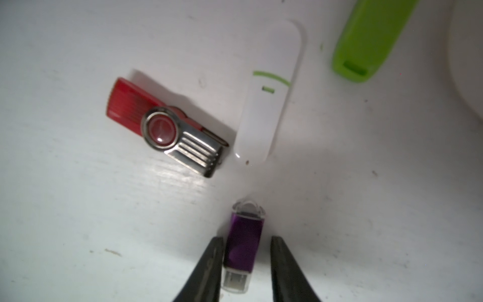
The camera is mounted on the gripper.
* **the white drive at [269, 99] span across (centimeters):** 1.7
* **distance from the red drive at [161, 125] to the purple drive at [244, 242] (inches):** 2.6
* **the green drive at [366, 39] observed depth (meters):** 0.066
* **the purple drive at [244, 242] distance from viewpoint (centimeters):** 8.7
